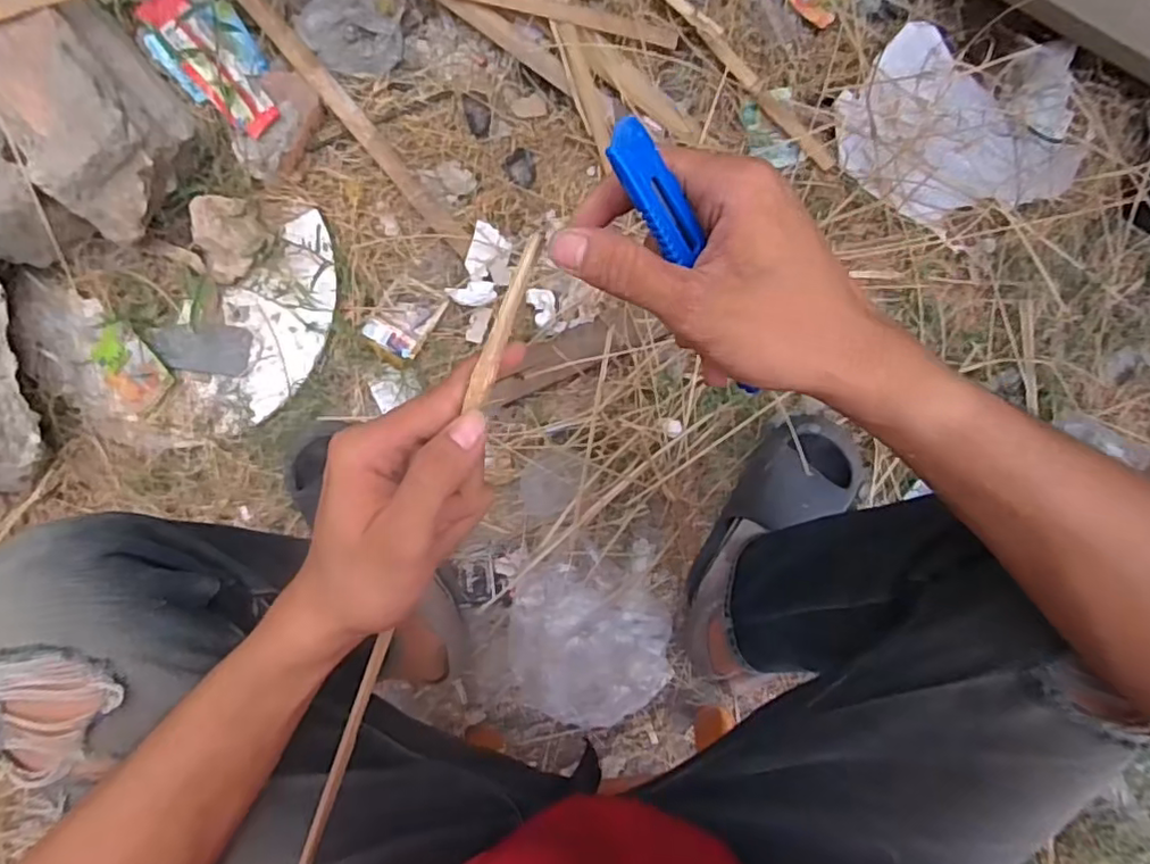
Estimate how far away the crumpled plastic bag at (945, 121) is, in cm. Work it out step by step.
Edge pixels: (837, 149), (1085, 150)
Physical size ≈ 30.4 cm
Size in the image = √((1085 - 837)² + (150 - 149)²) = 248 px
Focal length ≈ 670 px
Distance = focal length × physical size / size in the image = 670 × 30.4 / 248 = 82.1 cm
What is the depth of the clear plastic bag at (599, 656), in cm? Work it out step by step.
Edge pixels: (572, 566), (572, 725)
Physical size ≈ 18.7 cm
Size in the image = 725 - 566 = 159 px
Distance = focal length × physical size / size in the image = 670 × 18.7 / 159 = 78.8 cm
